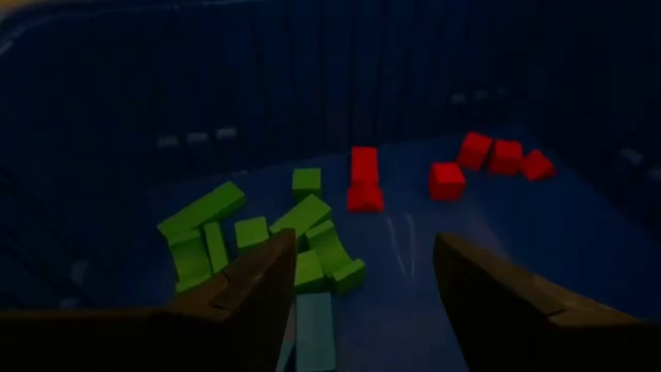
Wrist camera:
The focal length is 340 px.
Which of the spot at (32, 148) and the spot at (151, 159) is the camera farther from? the spot at (151, 159)
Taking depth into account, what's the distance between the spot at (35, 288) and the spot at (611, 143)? 52.8 centimetres
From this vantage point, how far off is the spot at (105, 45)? 29.3 centimetres
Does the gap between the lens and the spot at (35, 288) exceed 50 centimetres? no
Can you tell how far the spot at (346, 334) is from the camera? 28.3 centimetres
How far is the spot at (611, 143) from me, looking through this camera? 35.4 centimetres
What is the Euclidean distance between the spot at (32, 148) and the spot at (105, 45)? 11.3 centimetres
